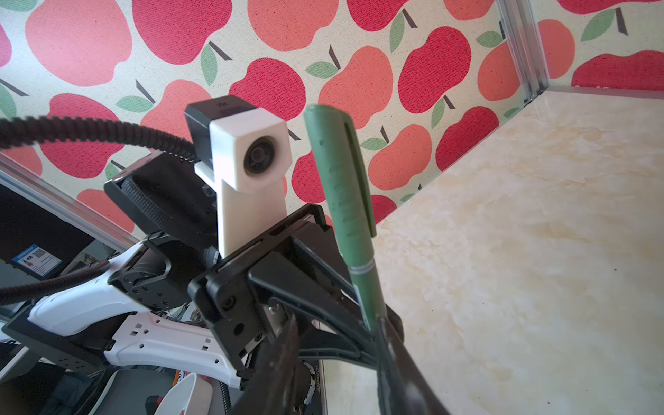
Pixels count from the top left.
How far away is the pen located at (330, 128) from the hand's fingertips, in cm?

Roughly 7.4 cm

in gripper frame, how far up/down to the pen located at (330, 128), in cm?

7.3 cm up

